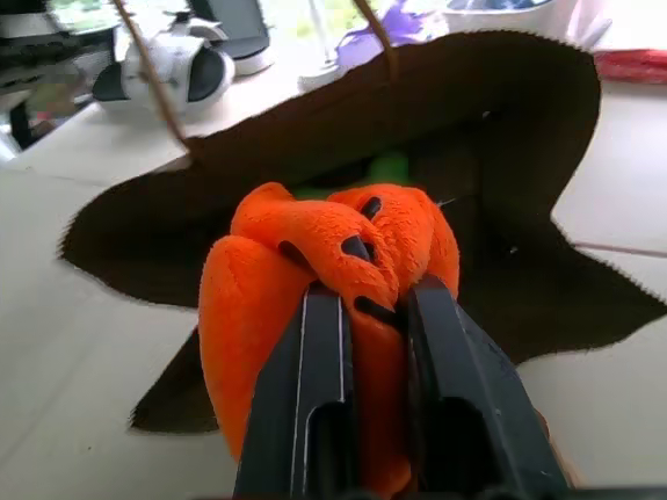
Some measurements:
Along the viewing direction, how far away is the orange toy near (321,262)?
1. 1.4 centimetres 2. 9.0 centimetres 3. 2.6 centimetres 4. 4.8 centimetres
2.

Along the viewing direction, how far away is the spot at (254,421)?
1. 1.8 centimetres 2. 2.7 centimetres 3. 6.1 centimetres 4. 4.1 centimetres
3.

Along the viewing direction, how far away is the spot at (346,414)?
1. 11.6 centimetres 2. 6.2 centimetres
2.

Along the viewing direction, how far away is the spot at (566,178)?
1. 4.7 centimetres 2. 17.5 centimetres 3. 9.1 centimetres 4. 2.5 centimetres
2.

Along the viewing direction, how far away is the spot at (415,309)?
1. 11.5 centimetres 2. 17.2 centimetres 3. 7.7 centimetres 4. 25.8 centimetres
3.

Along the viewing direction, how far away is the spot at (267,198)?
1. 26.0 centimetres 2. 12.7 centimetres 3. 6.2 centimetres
2.

